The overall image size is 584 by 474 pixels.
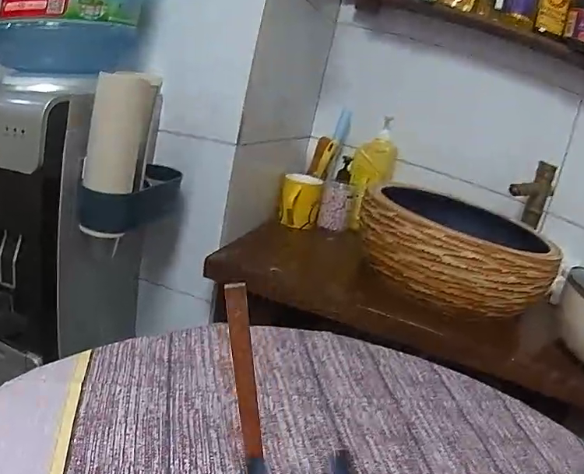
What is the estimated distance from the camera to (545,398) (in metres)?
0.67

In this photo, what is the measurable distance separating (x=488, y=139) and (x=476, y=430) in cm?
75.1

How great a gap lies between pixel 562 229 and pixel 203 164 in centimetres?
81.0

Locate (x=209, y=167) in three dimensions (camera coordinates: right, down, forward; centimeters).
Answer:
(-14.1, -12.3, 82.0)

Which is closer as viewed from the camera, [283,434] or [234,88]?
[283,434]

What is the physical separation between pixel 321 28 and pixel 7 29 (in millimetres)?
643

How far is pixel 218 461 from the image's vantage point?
354 millimetres

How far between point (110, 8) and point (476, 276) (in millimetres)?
688

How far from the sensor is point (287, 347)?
555 millimetres

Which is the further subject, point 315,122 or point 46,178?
point 315,122

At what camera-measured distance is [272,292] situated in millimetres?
757

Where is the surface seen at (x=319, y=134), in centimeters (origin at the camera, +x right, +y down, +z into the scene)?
(6.5, -25.2, 114.5)

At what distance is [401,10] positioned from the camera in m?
1.02

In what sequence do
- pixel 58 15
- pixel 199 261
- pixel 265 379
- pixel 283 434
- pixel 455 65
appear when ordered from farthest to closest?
1. pixel 455 65
2. pixel 199 261
3. pixel 58 15
4. pixel 265 379
5. pixel 283 434

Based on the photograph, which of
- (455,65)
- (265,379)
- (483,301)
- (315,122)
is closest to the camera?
(265,379)

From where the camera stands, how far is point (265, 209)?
1006 millimetres

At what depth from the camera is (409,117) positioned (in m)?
1.07

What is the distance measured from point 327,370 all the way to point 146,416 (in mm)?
217

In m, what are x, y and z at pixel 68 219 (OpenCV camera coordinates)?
(-0.329, -0.038, 0.656)

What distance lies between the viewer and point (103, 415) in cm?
37.7

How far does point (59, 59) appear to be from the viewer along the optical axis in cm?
64.3

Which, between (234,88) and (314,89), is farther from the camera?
(314,89)

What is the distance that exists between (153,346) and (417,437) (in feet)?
0.98
